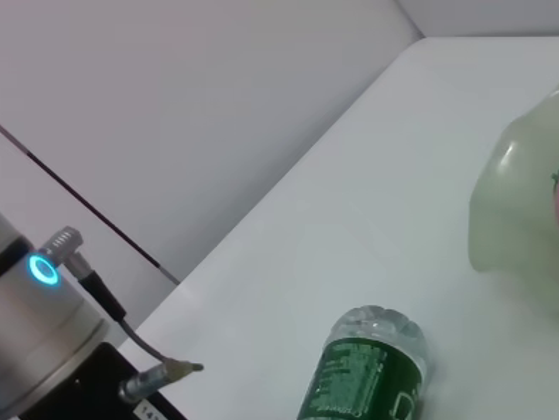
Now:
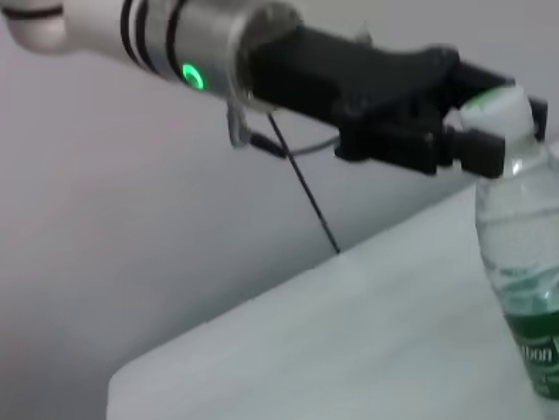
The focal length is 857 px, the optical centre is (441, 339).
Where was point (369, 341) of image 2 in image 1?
[227, 366]
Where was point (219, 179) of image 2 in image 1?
hidden
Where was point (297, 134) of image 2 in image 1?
[90, 185]
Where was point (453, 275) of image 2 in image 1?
[288, 274]
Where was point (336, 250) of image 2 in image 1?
[176, 283]
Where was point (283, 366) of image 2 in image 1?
hidden
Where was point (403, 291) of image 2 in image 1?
[246, 305]
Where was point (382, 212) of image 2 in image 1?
[206, 232]
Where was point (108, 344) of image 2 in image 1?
out of view
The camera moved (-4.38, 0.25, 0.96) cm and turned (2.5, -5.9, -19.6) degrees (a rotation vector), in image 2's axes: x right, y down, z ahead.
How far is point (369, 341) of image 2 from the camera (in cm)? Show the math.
Same point in image 1: (227, 366)
Lens distortion: small
With the camera's turn undone = (227, 366) rotated by (-2.5, 5.9, 19.6) degrees = (314, 345)
Shift in x = 314 − 369 = -55 px
Pixels from centre = 314 − 441 = -127 px
Depth = (focal length × move right − pixels from centre × move ahead) / shift = (857 × (-4.38) − (-127) × 0.96) / (-55) = (-3753.66 − (-121.92)) / (-55) = -3631.74 / (-55) = 66.0 cm
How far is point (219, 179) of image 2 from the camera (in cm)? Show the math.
Same point in image 1: hidden, so can't triangulate
Depth ≈ 82.4 cm
